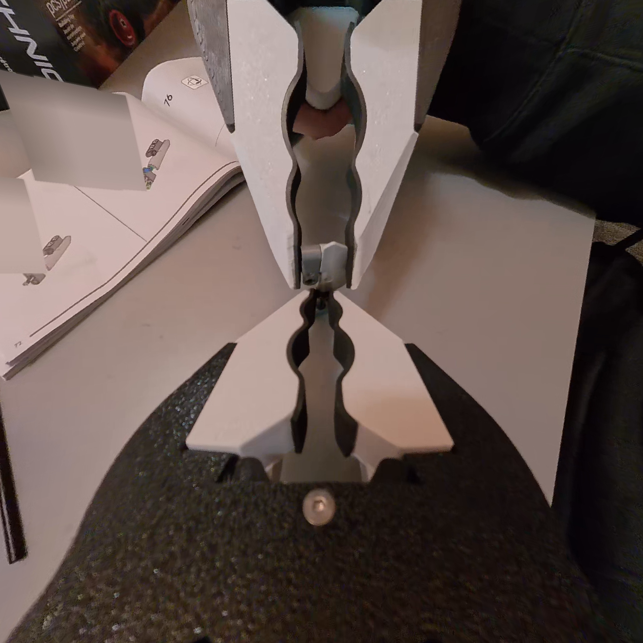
The camera's distance to the grey assembly at (325,264) comes out to twelve centimetres.
The spot at pixel (350,403) sits seven centimetres from the camera.
The depth of the grey table at (452,313) is seventeen centimetres.
How much farther the spot at pixel (16,29) is than the spot at pixel (558,27) from the camera: five centimetres.
In camera coordinates, the open instruction booklet at (104,250) has a depth of seventeen centimetres.
The photo places the spot at pixel (502,282) at a depth of eighteen centimetres.
Of the spot at pixel (465,93) and the spot at pixel (371,76), the one sitting further away is the spot at pixel (465,93).
By my estimate, the spot at pixel (222,250) is eighteen centimetres from the camera.
